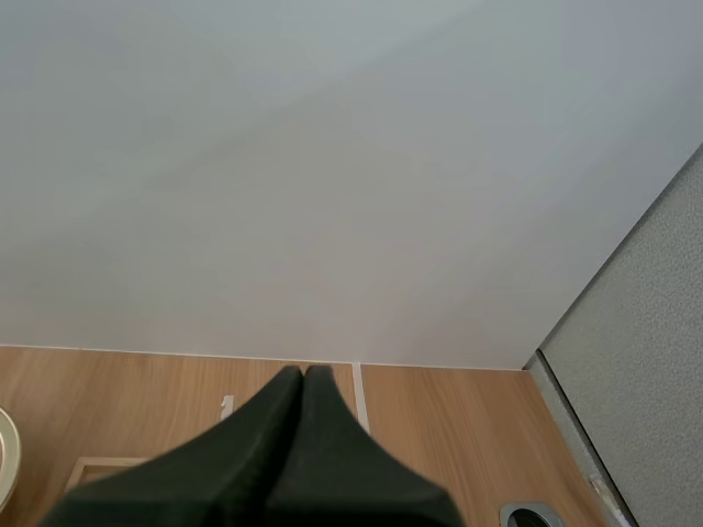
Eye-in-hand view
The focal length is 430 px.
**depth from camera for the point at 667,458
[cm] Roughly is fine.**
Maybe 43 centimeters.

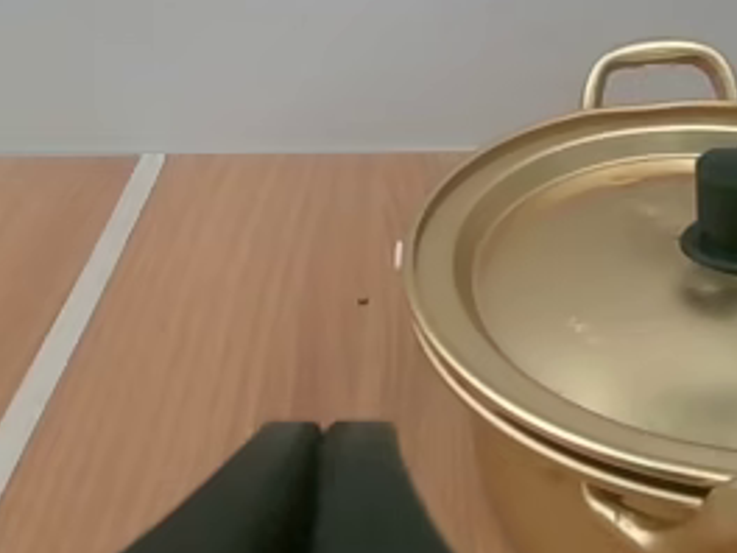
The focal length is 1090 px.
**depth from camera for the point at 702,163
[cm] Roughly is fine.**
Maybe 27 centimeters.

